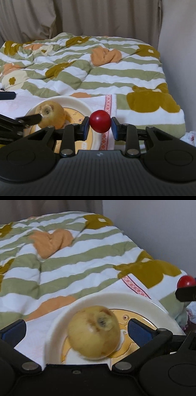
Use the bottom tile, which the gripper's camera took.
Could a parallel gripper set to 2 inches close around the blurry yellow apple at (94,337)?
Answer: No.
From the camera, how far is the cream plate at (119,299)? Tell me briefly.
Answer: 10.1 inches or so.
